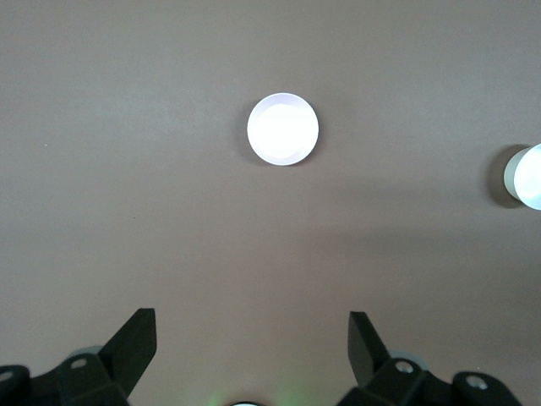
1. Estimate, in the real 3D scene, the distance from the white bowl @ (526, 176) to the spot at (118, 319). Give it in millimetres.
801 millimetres
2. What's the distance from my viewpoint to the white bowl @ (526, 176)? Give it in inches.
21.7 inches
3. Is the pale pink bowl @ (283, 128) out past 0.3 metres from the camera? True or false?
true
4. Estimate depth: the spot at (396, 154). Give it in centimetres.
59.9 centimetres
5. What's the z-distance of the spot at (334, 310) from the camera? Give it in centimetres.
65.1 centimetres
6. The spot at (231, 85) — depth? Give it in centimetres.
58.3 centimetres
